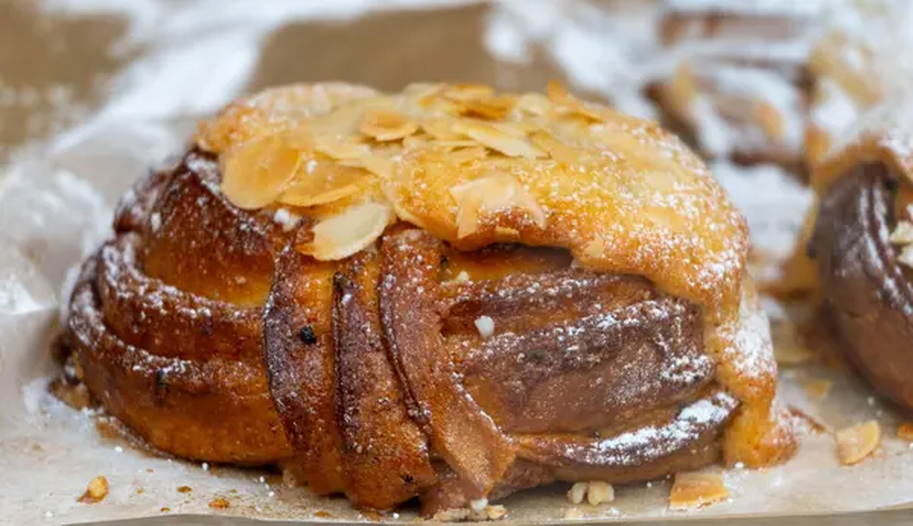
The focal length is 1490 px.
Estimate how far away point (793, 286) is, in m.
0.320
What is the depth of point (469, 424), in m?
0.228
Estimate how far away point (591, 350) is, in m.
0.233
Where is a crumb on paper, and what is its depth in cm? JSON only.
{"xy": [697, 490], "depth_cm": 24.1}
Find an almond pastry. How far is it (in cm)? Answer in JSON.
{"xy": [431, 303], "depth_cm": 23.1}
